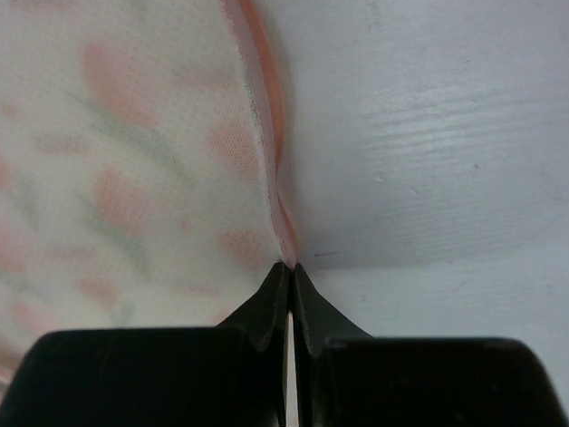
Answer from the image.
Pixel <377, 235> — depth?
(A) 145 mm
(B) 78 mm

A

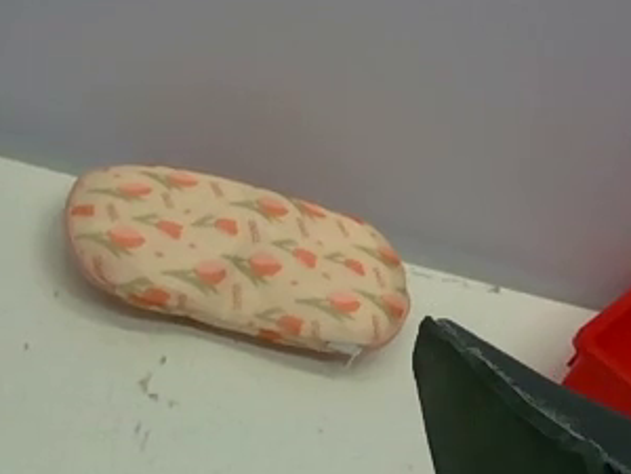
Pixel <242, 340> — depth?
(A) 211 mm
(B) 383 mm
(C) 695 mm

C

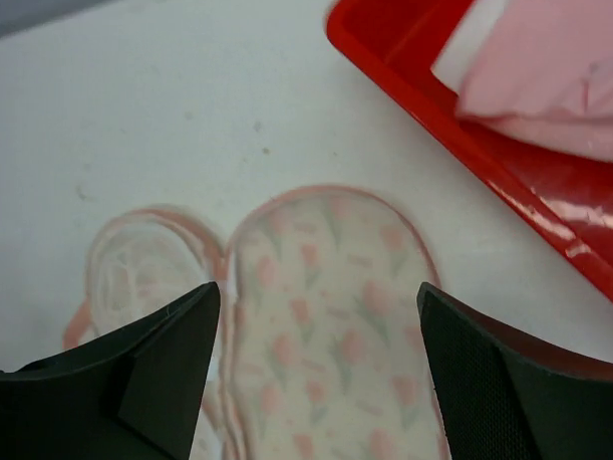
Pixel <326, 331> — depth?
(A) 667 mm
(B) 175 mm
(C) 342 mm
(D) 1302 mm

C

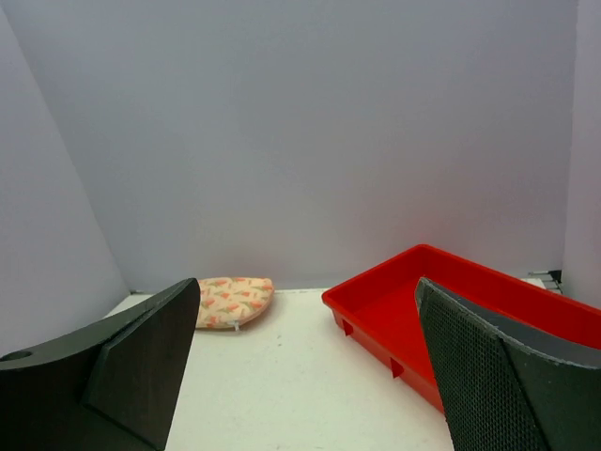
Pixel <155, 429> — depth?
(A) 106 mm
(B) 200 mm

A

